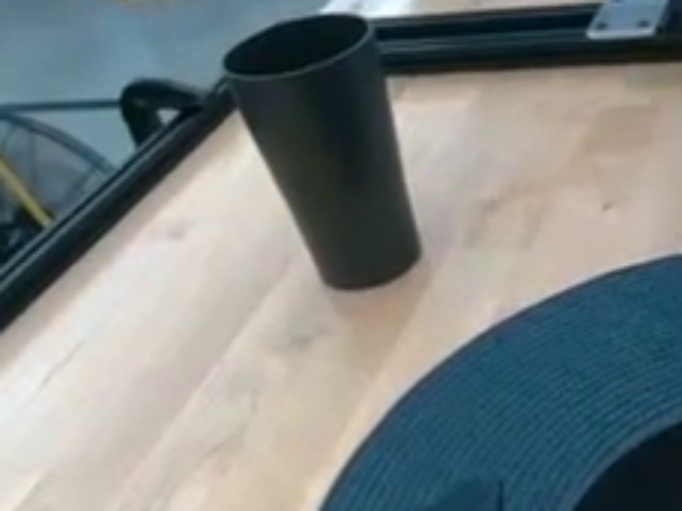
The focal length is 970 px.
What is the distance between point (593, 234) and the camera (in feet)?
1.72

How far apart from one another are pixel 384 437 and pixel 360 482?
2.7 centimetres

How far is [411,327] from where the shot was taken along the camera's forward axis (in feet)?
1.65

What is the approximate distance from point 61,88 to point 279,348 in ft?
11.57

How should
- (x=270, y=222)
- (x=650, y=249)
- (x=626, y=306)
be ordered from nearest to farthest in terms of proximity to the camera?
(x=626, y=306) < (x=650, y=249) < (x=270, y=222)

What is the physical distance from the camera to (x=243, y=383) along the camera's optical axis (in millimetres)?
507

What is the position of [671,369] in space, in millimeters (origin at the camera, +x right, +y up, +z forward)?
(146, -50, 412)

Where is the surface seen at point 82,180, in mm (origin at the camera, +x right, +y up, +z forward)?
(-445, 128, 1890)

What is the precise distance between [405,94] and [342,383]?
0.33m

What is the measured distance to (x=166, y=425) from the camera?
1.633 ft

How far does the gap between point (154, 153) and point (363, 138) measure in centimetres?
27.9

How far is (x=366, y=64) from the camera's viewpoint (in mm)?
488

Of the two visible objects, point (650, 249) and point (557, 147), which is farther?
point (557, 147)

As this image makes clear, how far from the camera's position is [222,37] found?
3862 millimetres

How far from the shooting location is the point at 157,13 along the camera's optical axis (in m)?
4.32

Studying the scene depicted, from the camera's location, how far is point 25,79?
4057 mm

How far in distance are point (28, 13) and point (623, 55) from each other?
14.626 ft

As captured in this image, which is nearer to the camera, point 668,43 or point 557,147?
point 557,147

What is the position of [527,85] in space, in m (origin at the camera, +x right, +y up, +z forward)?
(0.137, 0.124, 0.706)

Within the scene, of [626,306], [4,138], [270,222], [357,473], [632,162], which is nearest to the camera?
[357,473]

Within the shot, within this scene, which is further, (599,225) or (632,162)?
(632,162)

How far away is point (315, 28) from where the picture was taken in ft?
1.74

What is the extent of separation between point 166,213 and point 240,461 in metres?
0.27
